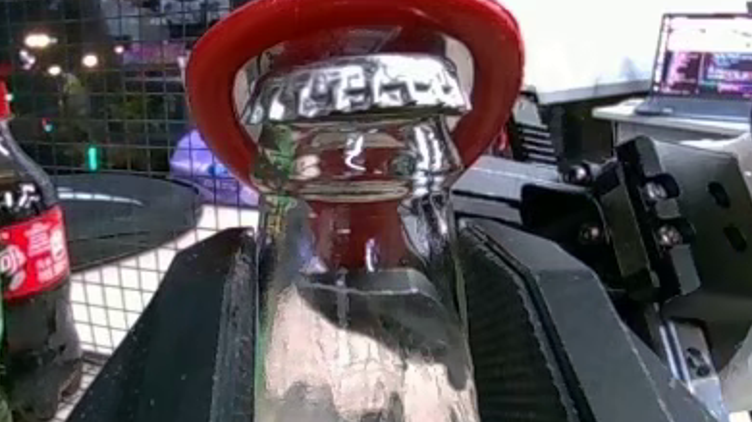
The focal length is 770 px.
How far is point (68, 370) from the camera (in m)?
0.382
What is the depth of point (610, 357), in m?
0.067
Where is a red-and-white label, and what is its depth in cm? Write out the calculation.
Position in the image: (33, 263)
Endpoints: (28, 223), (39, 291)
Apparent size = √((39 − 28)² + (291 − 223)²) = 69 px
Real size ≈ 3.3 cm
Distance from the camera = focal length × real size ÷ apparent size = 770 × 3.3 ÷ 69 = 36.8 cm
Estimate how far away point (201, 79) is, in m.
0.097
